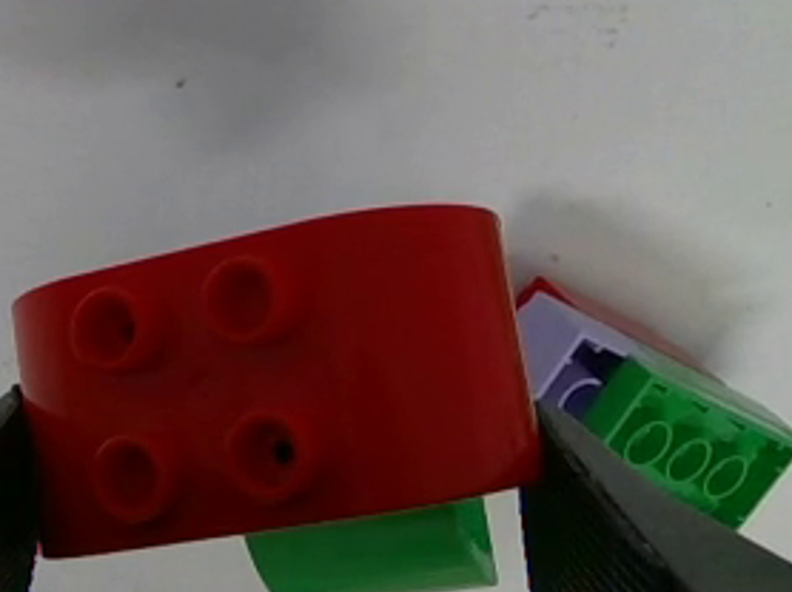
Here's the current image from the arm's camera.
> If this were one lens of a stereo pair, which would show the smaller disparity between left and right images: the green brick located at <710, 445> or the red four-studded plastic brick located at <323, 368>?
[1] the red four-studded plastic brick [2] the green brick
2
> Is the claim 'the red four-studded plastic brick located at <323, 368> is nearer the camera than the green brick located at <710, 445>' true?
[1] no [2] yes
2
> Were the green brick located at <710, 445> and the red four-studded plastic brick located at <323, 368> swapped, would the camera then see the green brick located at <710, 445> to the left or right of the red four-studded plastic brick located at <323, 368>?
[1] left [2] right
1
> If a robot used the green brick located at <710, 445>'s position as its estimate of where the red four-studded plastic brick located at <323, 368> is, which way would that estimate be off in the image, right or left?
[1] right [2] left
1
